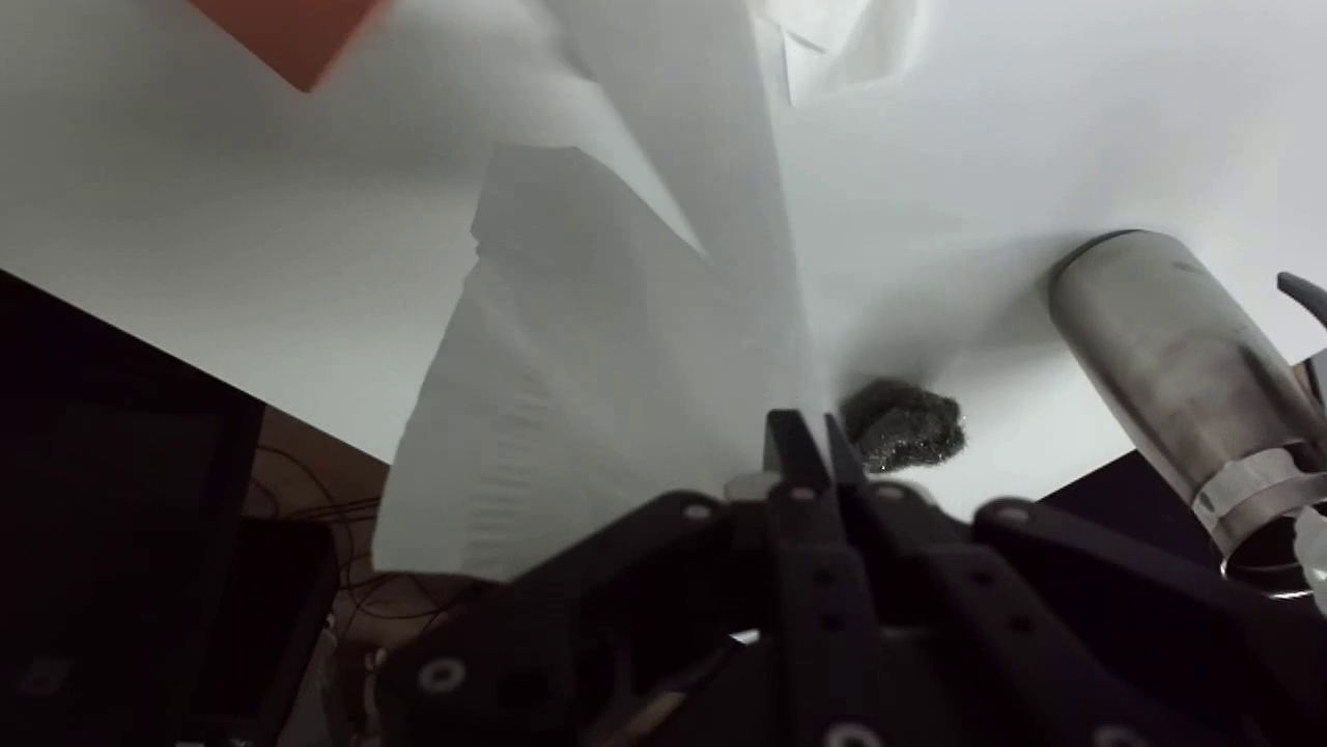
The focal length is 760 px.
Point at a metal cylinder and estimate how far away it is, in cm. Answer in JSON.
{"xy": [1218, 416], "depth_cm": 43.2}
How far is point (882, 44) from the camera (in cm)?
44.4
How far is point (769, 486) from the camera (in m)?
0.14
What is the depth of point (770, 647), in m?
0.09
